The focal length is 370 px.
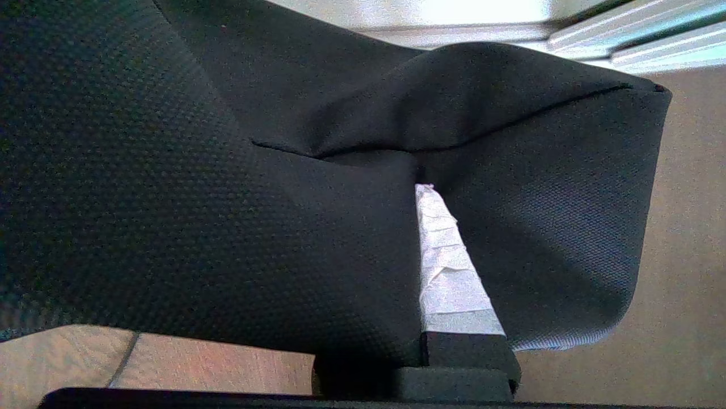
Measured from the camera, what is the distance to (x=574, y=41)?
0.637 m

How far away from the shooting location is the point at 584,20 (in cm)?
63.0
